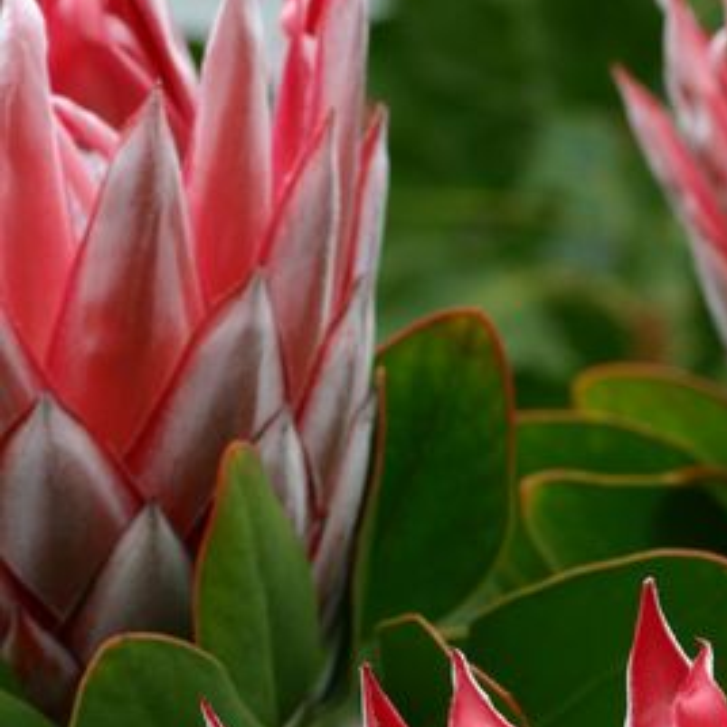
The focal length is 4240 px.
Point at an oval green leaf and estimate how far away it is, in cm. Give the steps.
Position in the image: (438, 470)
Edge pixels: (413, 608), (465, 310)
Apparent size = sqrt((465 - 413)**2 + (608 - 310)**2) = 303 px
Real size ~ 4.1 cm
Distance = focal length * real size / apparent size = 4240 * 4.1 / 303 = 57.4 cm
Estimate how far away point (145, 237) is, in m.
0.503
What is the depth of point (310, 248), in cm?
51.8
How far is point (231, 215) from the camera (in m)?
0.516
